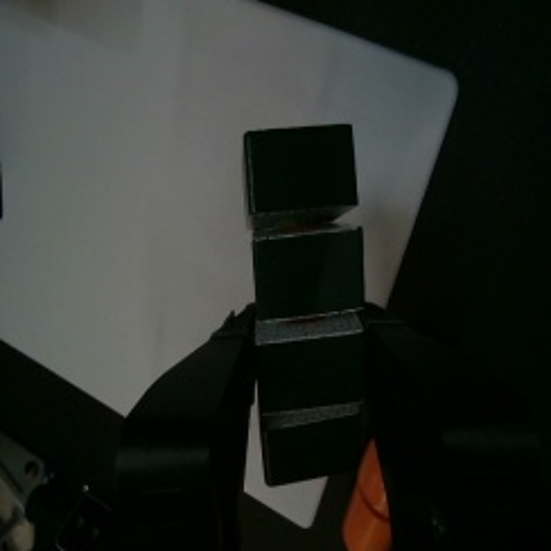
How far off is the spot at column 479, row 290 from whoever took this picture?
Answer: 0.207 meters
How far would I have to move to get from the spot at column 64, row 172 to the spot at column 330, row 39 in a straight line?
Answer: 0.225 meters
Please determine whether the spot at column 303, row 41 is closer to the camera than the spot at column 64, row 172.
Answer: Yes
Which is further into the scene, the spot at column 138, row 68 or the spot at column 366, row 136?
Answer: The spot at column 138, row 68
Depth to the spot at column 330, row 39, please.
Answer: 0.200 meters
